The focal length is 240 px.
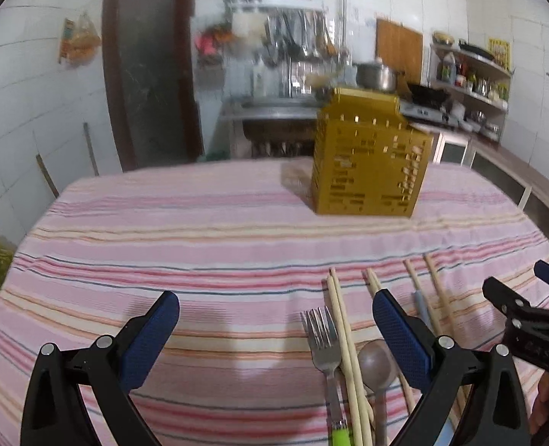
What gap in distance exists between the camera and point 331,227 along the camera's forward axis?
291 mm

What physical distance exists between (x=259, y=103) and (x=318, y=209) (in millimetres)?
1003

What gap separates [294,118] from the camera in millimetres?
938

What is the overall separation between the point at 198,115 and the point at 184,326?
1.481 metres

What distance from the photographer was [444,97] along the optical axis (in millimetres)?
1038

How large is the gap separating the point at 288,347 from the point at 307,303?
1.84 inches

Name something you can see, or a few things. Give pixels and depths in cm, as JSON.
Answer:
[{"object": "pink striped tablecloth", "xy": [206, 251], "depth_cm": 25.2}, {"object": "grey metal spoon", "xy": [377, 366], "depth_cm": 14.8}, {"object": "mustard-yellow perforated plastic utensil holder", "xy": [370, 163], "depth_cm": 26.9}]

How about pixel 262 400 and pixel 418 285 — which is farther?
pixel 418 285

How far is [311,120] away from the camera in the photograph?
0.998m

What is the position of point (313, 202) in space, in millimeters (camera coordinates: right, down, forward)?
(56, -30, 336)

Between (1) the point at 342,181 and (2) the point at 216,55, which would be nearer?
(1) the point at 342,181

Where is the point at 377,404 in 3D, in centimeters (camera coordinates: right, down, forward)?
(7.6, 13.2, 12.2)

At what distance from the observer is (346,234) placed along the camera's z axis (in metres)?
0.277

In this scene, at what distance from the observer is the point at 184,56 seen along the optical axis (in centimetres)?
110.6

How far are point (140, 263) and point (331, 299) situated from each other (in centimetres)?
20.6

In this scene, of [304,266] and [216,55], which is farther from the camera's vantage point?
[216,55]

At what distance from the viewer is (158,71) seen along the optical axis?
3.711 feet

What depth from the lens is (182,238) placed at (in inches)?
10.47
